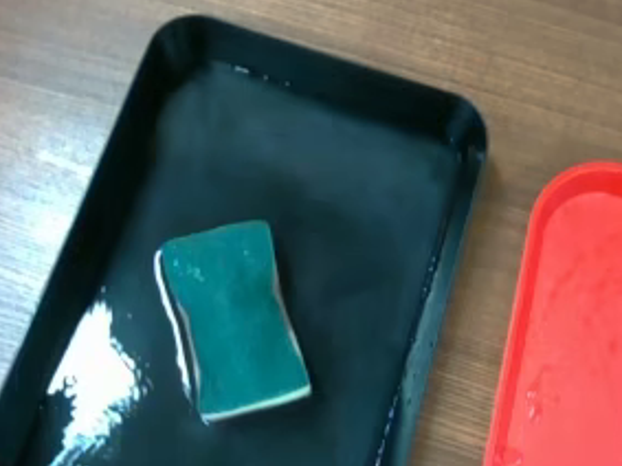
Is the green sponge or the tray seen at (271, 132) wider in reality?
the tray
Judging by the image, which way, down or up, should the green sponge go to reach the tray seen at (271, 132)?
up
